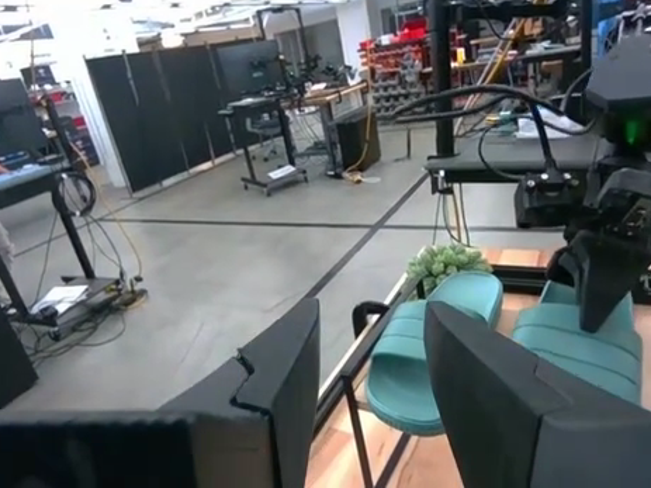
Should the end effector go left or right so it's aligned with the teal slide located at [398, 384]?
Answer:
right
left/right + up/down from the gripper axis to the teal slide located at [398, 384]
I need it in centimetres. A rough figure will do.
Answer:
right 5; down 21
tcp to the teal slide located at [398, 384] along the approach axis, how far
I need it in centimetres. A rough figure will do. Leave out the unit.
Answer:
25
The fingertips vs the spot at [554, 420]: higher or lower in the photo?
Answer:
higher
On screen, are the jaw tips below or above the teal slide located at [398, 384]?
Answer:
above
